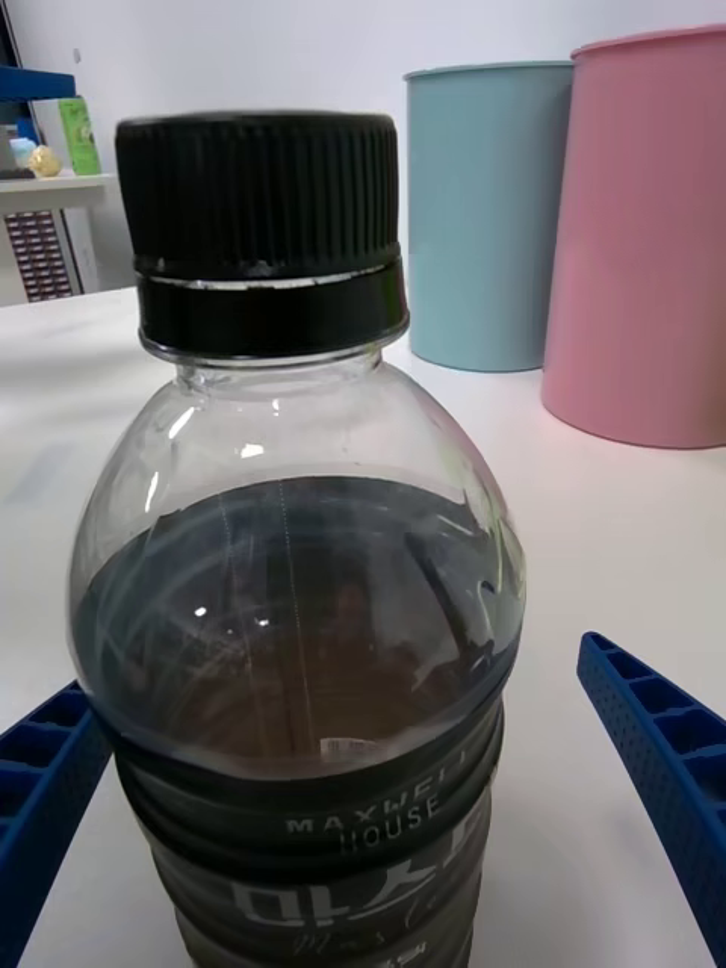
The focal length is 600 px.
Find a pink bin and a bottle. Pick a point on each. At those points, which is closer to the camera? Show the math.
Pink bin: at (639, 304), depth ≈ 35.9 cm
Bottle: at (298, 626), depth ≈ 8.1 cm
Compare the depths: 8.1 < 35.9
Closer to the camera: bottle
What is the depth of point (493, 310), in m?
0.498
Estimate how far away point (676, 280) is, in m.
0.342
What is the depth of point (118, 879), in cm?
16.9
